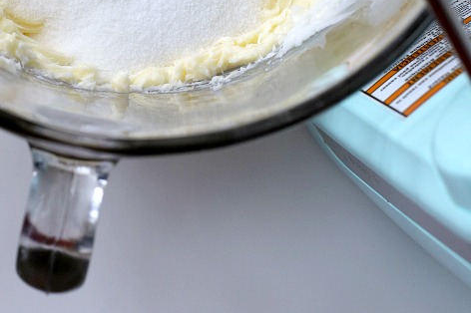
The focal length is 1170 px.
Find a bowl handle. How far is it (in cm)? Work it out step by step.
Pixel: (60, 220)
Opposite edges: (46, 291), (72, 158)
Apparent size = √((72 - 46)² + (291 - 158)²) = 136 px
Actual size ≈ 4.1 cm
Distance from the camera = focal length × actual size / apparent size = 1170 × 4.1 / 136 = 35.3 cm
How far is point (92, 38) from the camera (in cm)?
42.3
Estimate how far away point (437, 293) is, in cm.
44.1
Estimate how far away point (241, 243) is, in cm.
44.1
